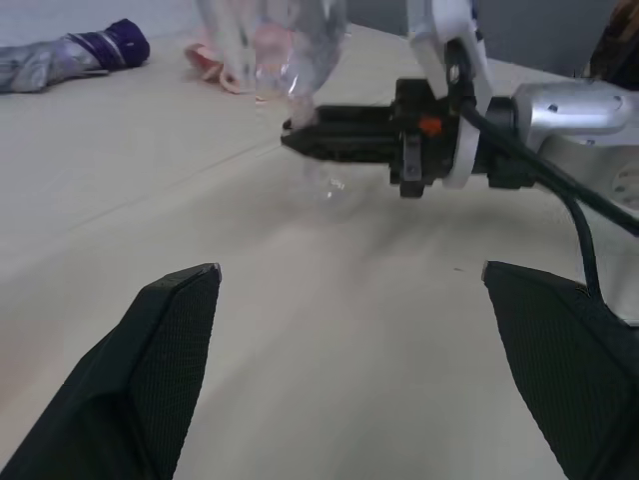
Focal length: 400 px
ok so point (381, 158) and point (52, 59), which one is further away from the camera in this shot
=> point (52, 59)
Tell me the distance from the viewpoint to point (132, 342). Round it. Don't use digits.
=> six centimetres
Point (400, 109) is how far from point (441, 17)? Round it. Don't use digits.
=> six centimetres
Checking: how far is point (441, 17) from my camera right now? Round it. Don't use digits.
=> seventeen centimetres
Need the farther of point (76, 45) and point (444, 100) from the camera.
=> point (76, 45)
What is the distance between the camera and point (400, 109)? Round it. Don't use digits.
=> twenty-two centimetres
